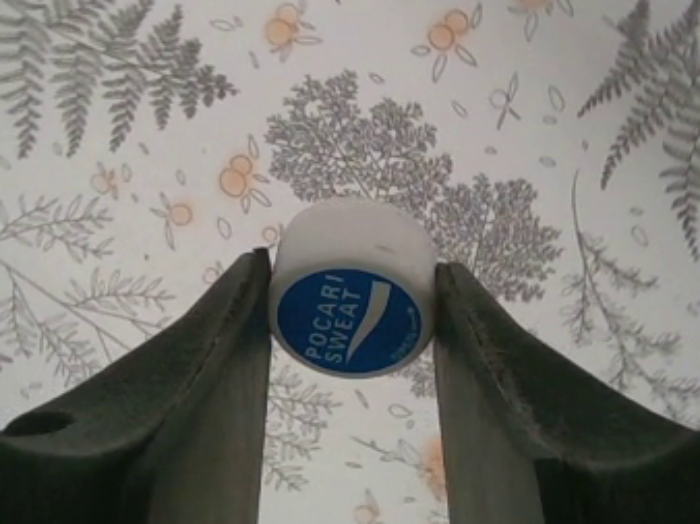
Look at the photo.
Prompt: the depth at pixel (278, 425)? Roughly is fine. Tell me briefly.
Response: 326 mm, roughly.

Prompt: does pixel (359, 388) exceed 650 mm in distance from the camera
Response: No.

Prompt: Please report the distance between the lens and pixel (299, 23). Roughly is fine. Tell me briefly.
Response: Approximately 302 mm.

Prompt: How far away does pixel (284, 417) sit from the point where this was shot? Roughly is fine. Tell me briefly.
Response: It's 326 mm away.

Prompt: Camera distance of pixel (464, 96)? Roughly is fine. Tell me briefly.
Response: Roughly 300 mm.

